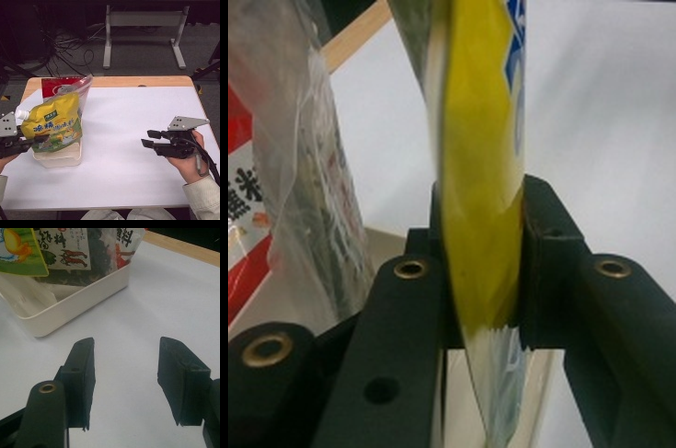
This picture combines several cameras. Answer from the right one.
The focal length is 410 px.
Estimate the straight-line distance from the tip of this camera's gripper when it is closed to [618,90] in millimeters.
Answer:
401

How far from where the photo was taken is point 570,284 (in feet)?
0.262

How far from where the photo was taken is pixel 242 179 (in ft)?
0.898

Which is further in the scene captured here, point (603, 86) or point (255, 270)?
point (603, 86)

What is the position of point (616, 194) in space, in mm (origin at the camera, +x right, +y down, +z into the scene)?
(144, -25, 349)

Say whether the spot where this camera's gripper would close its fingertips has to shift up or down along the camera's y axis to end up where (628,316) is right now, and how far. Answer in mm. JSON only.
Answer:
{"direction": "down", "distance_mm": 19}

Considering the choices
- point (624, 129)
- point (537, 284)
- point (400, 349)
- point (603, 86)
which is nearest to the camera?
point (400, 349)

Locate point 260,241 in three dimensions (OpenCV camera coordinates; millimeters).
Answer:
(-130, 12, 278)

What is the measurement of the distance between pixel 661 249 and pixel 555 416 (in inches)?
6.07

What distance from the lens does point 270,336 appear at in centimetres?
6.5

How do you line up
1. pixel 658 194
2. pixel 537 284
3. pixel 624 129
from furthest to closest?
pixel 624 129, pixel 658 194, pixel 537 284

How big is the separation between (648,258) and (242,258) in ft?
0.951

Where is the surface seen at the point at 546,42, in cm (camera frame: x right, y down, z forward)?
(12.3, -23.7, 52.4)

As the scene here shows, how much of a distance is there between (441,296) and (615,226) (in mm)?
290

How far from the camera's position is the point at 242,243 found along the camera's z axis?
10.52 inches

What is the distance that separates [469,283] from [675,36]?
552mm

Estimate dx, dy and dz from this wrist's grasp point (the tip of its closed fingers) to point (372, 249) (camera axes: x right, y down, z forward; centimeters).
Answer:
(-6.8, 2.4, 20.5)

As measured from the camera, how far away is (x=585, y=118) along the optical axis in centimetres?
41.8

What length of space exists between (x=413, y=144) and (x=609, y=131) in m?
0.201

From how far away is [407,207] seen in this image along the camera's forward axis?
37.4 cm

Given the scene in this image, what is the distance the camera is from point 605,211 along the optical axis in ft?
1.114

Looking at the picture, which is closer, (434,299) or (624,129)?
(434,299)

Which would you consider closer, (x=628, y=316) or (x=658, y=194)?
(x=628, y=316)

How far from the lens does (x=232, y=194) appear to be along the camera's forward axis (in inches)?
10.60

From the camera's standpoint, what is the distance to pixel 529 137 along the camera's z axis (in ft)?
1.351

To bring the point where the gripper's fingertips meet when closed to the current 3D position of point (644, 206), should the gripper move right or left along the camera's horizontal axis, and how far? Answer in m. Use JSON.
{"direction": "right", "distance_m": 0.156}

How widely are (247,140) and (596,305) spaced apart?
274 mm
